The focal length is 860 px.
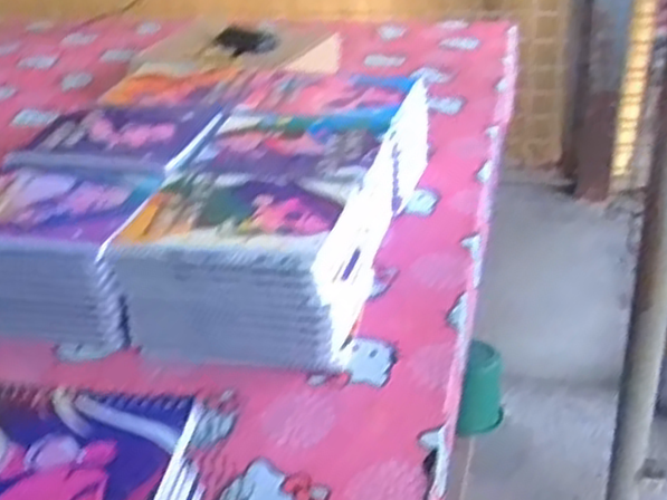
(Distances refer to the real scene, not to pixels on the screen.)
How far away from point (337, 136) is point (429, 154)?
231 millimetres

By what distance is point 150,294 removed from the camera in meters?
0.782

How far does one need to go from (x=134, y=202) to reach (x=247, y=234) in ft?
0.486

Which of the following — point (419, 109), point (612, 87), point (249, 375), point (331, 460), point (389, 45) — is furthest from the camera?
point (612, 87)

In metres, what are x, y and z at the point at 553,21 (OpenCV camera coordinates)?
(0.451, -0.468, 1.760)

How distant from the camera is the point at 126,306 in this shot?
2.664ft

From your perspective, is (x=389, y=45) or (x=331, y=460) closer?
(x=331, y=460)

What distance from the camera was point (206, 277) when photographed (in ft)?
2.479

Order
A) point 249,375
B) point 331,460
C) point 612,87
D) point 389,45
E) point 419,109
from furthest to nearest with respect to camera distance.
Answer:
point 612,87 > point 389,45 > point 419,109 > point 249,375 > point 331,460

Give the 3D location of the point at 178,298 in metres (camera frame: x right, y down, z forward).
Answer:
(-0.139, 0.043, 0.770)

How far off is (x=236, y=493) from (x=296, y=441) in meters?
0.071

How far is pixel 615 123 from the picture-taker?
75.51 inches

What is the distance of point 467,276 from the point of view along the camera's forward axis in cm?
93.7

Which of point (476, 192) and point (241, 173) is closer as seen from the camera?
point (241, 173)

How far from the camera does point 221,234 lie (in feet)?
2.587

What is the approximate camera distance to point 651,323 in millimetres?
1559

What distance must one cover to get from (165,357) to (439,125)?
0.592 meters

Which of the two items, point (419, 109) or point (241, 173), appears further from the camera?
point (419, 109)

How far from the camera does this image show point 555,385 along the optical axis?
2.204 meters

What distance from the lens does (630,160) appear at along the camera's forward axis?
1999 millimetres

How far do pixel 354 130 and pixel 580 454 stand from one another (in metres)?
1.302

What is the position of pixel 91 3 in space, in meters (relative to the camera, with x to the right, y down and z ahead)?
(-0.590, -0.600, 2.097)

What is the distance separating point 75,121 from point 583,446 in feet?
4.771
